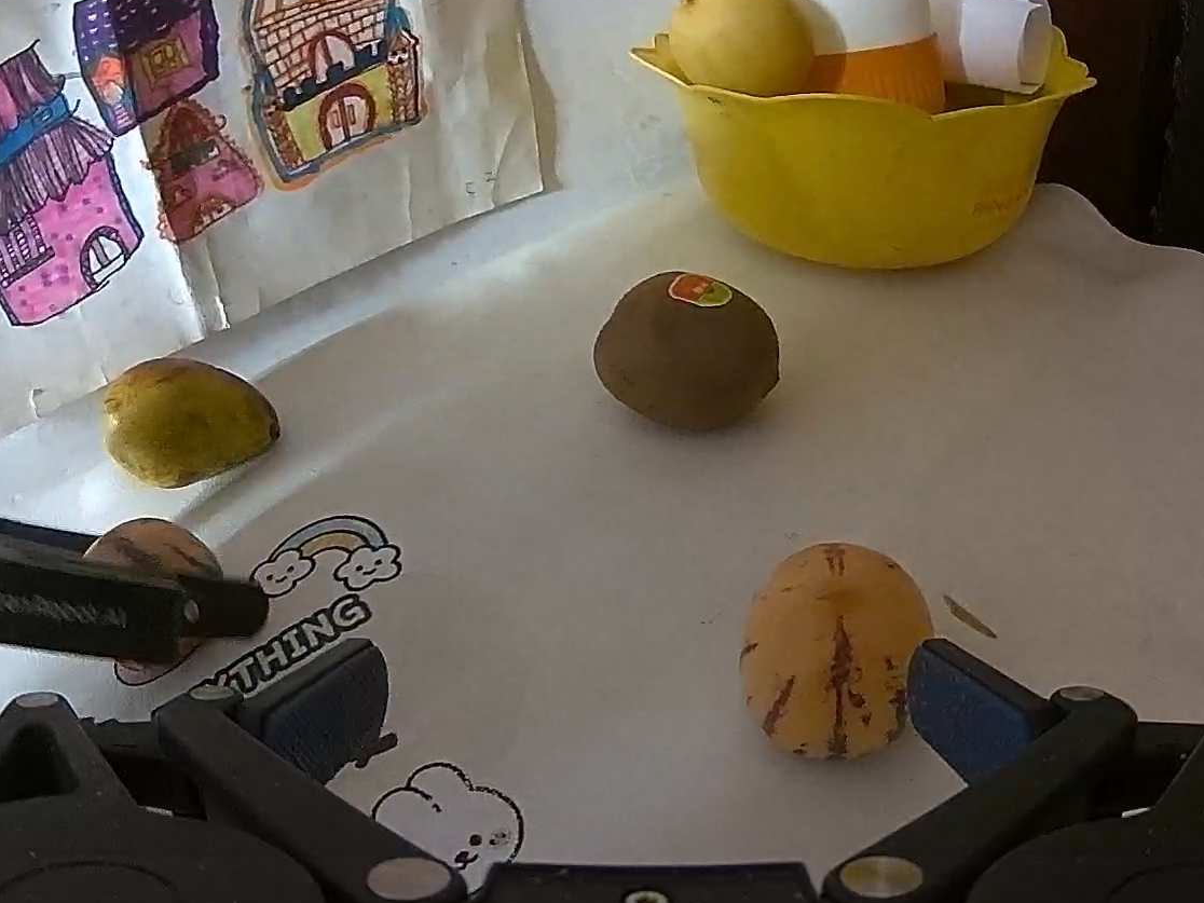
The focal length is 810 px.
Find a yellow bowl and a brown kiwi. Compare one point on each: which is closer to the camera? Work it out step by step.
Yellow bowl: pixel (865, 185), depth: about 30.3 cm
Brown kiwi: pixel (687, 349), depth: about 26.8 cm
Compare the depths: 26.8 < 30.3
Answer: brown kiwi
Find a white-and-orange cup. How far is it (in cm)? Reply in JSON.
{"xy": [860, 7], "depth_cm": 28.7}
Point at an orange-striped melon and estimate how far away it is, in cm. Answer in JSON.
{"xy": [830, 648], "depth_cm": 16.8}
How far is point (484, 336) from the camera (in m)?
0.35
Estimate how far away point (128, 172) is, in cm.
26.6
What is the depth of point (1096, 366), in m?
0.29
